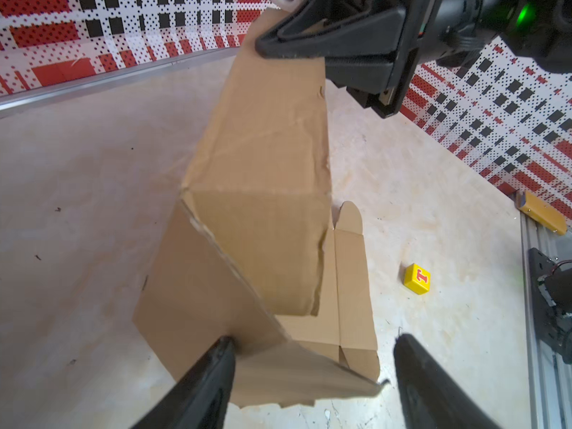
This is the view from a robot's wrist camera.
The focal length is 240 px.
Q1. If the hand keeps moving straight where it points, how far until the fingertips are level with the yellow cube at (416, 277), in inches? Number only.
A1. 8.0

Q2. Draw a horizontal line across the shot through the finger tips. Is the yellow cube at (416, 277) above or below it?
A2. Above

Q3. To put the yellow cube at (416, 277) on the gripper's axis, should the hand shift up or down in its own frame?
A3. down

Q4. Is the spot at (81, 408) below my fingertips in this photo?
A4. Yes

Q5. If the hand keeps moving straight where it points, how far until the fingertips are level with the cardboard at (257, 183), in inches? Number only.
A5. 0.4

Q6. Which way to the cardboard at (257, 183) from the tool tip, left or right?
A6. left

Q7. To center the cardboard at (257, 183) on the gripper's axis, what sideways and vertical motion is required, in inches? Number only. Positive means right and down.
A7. [-0.7, -2.4]

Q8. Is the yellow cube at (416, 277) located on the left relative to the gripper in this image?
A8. No

